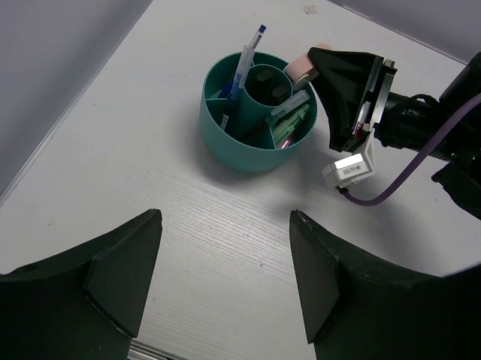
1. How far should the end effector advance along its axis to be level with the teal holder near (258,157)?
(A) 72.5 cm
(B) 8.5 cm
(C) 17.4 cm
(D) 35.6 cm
C
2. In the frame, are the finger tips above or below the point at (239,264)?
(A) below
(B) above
B
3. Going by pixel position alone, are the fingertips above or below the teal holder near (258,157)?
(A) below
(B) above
A
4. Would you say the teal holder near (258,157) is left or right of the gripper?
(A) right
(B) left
A
